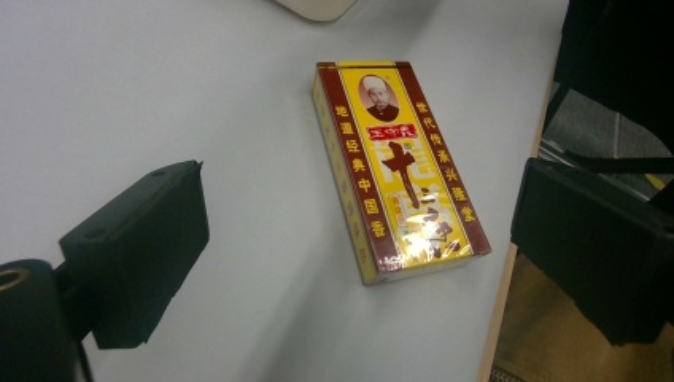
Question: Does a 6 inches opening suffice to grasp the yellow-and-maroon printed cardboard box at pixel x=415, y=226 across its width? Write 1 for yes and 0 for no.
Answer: 1

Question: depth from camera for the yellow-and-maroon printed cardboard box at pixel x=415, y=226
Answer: ~160 millimetres

